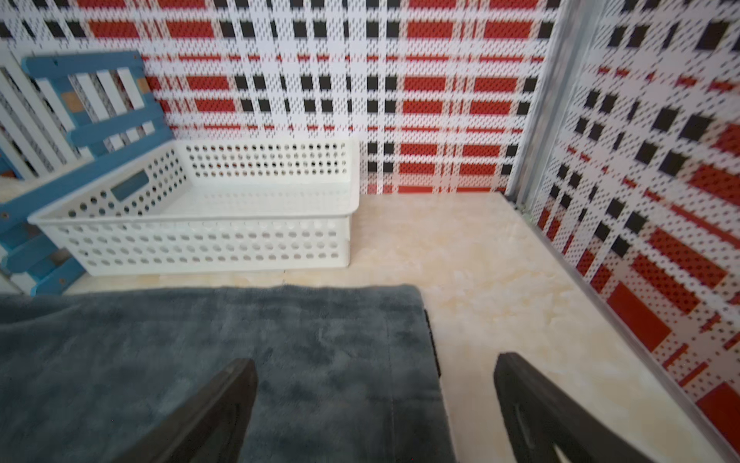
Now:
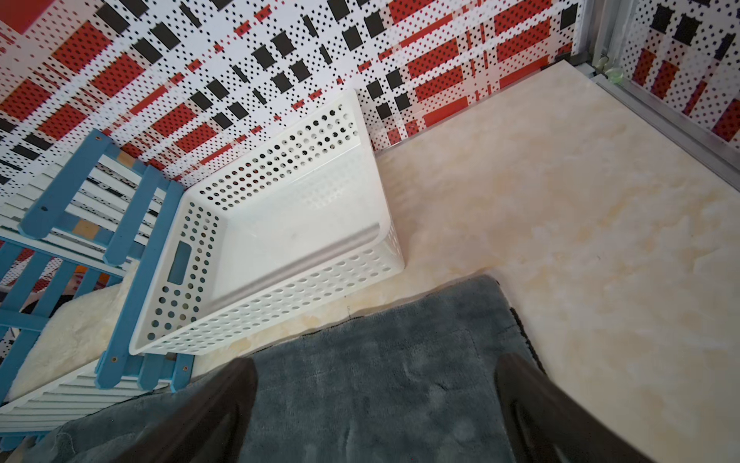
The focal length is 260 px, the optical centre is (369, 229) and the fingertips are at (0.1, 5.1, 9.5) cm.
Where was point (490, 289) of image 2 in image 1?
[413, 292]
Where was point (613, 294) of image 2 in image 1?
[498, 325]
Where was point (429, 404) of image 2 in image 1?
[331, 365]
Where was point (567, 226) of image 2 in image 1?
[478, 276]
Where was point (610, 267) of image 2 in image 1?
[500, 308]
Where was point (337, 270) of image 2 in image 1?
[293, 233]
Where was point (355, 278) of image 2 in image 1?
[305, 251]
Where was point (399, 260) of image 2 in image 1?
[347, 255]
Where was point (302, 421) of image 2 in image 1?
[187, 357]
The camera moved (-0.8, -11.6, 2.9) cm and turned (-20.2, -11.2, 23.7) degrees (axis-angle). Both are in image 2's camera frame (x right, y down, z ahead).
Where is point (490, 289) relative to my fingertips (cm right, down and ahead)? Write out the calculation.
In image 1: (413, 292)
Lens distortion: small
With the camera's turn undone = (413, 292) rotated by (20.2, 11.2, -23.7) degrees = (470, 167)
Disparity in y = 167 - 289 = -122 px
Pixels from centre = 167 - 229 = -62 px
Depth = (focal length × move down - pixels from centre × move ahead) / disparity = (260 × (-11.6) - (-62) × 2.9) / (-122) = (-3016 - (-179.8)) / (-122) = -2836.2 / (-122) = 23.2 cm
Right of the camera ≈ 10.9 cm
Down from the camera ≈ 5.0 cm
From the fingertips = (right, down, depth) - fingertips = (10.9, 5.0, 23.2) - (0.1, 5.1, 9.5) = (10.8, -0.1, 13.7) cm
Is that point where the fingertips would close? no
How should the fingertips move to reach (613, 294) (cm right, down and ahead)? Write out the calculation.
In image 1: (498, 325)
Lens distortion: small
With the camera's turn undone = (498, 325) rotated by (20.2, 11.2, -23.7) degrees = (575, 162)
Disparity in y = 162 - 294 = -132 px
Pixels from centre = 162 - 229 = -67 px
Depth = (focal length × move down - pixels from centre × move ahead) / disparity = (260 × (-11.6) - (-67) × 2.9) / (-132) = (-3016 - (-194.3)) / (-132) = -2821.7 / (-132) = 21.4 cm
Right of the camera ≈ 20.2 cm
Down from the camera ≈ 5.1 cm
From the fingertips = (right, down, depth) - fingertips = (20.2, 5.1, 21.4) - (0.1, 5.1, 9.5) = (20.1, 0.0, 11.9) cm
Is that point where the fingertips would close? no
